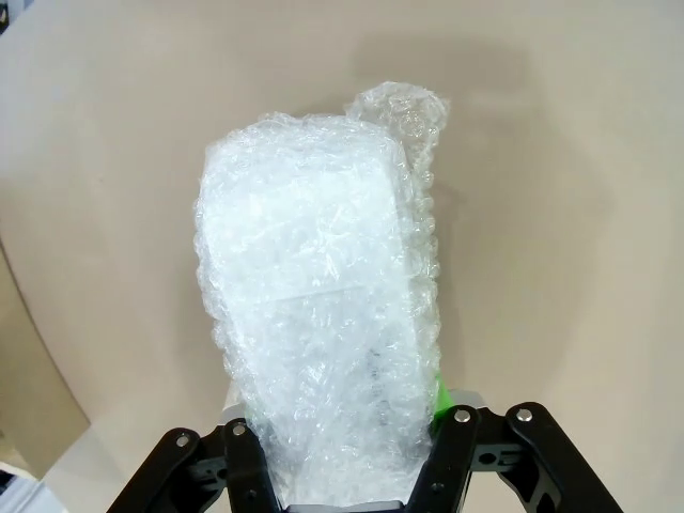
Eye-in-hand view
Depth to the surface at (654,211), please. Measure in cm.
15.6 cm
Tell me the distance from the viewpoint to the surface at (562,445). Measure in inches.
3.3 in
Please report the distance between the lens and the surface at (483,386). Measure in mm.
204 mm
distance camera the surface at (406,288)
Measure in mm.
98 mm
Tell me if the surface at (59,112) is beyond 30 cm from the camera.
Nope
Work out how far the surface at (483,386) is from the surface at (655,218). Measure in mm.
135 mm
